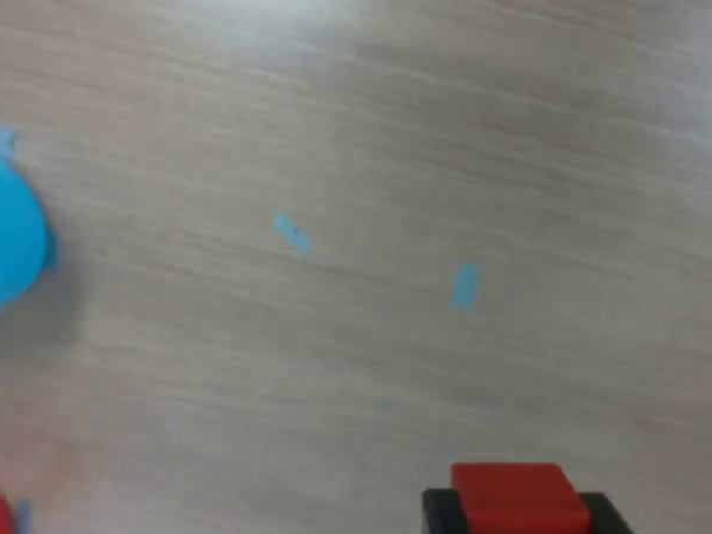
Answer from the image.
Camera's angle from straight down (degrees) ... 16
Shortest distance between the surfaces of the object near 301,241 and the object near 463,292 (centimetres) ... 7.5
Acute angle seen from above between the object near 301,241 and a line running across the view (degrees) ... 41
